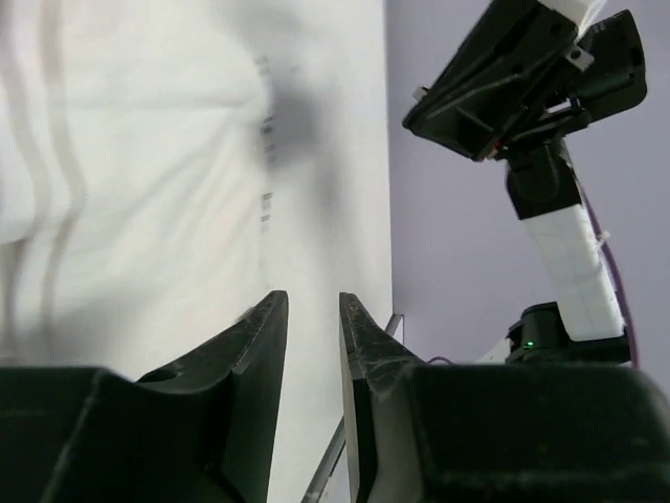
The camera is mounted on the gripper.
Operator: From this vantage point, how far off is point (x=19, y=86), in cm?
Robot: That's 12.4 cm.
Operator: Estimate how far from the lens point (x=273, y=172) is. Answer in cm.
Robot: Roughly 37.2 cm from the viewpoint.
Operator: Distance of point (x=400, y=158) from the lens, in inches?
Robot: It's 33.4 in away.
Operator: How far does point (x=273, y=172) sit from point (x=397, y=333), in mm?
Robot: Around 657 mm, point to point.
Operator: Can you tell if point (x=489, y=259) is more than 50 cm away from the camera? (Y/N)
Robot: Y.
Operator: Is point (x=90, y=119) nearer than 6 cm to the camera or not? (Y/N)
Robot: N.
